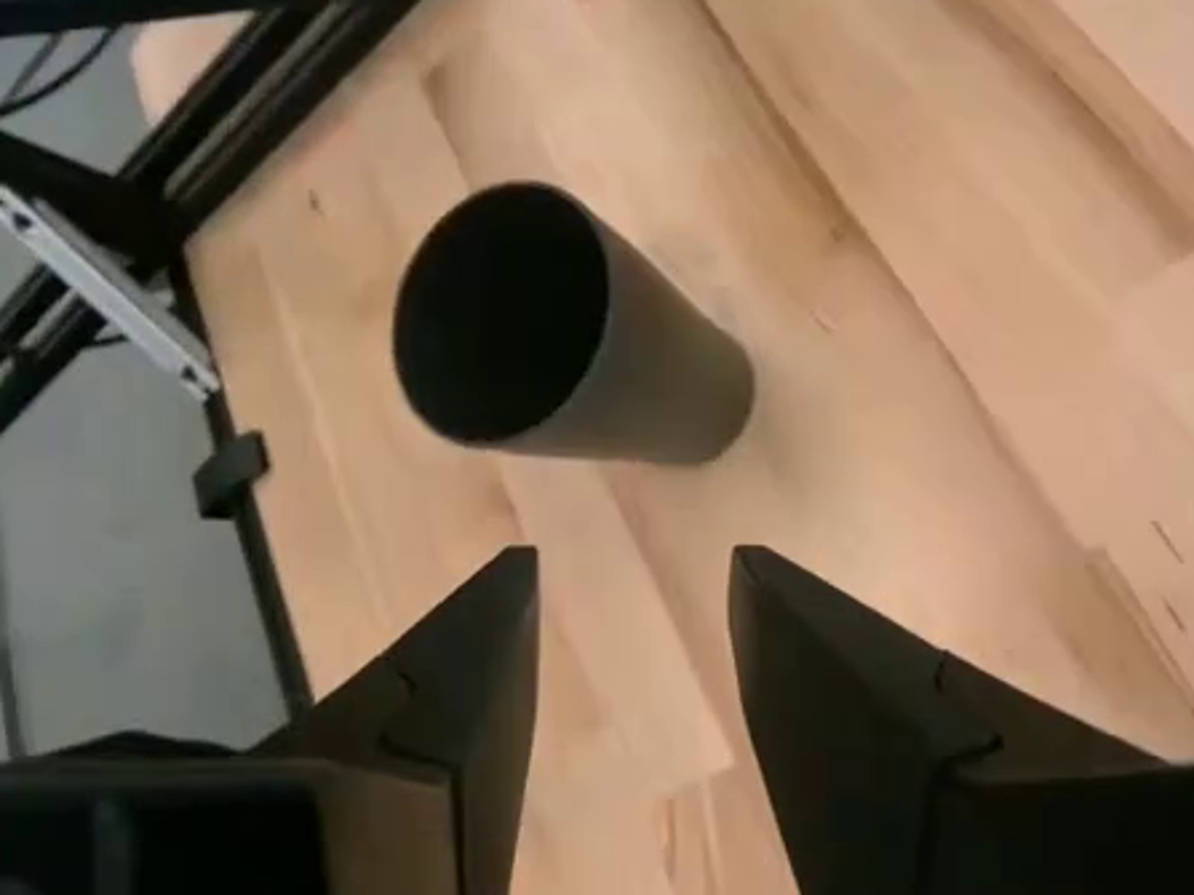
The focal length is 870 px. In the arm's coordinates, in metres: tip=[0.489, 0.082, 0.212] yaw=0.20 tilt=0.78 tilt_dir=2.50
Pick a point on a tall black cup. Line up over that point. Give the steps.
Tall black cup: pixel (559, 332)
Going straight down, the gripper lands at: (954, 591)
Gap right in the picture ≈ -0.112 m
Gap up in the picture ≈ 0.090 m
Picture right, in the arm's axes = (cos(yaw), sin(yaw)) = (cos(0.20), sin(0.20)) = (0.980, 0.199)
Picture up, in the arm's axes = (-sin(yaw), cos(yaw)) = (-0.199, 0.980)
Move = gap right · picture right + gap up · picture up = -0.112 · (0.980, 0.199) + 0.090 · (-0.199, 0.980) = (-0.128, 0.066) m
Target = tip + move = (0.489, 0.082) + (-0.128, 0.066) = (0.361, 0.148) m
Distance to move = √((-0.128)² + 0.066²) = 0.144 m
Lined up already (within 0.02 m)? 0.144 ≥ 0.02, so no
